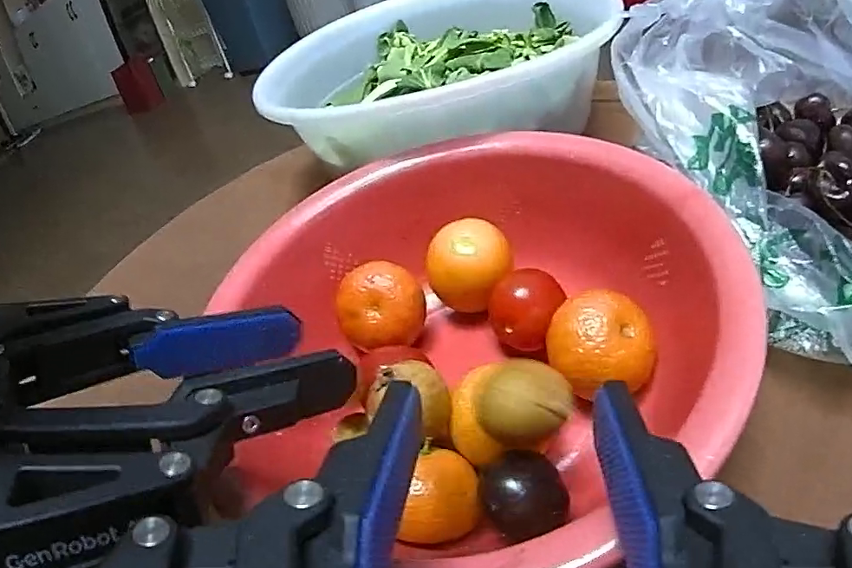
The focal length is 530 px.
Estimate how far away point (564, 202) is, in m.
0.226
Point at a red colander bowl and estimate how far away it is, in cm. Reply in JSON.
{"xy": [592, 212], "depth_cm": 21.9}
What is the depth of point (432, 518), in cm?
14.2
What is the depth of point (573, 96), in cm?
27.5
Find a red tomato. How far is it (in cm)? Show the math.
Pixel: (525, 302)
Edge pixels: (505, 345), (540, 270)
Apparent size = sqrt((540 - 505)**2 + (345 - 270)**2) = 83 px
Actual size ~ 3.2 cm
Depth = focal length * actual size / apparent size = 530 * 3.2 / 83 = 20.4 cm
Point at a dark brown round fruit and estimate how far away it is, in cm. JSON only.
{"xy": [818, 110], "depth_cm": 27.9}
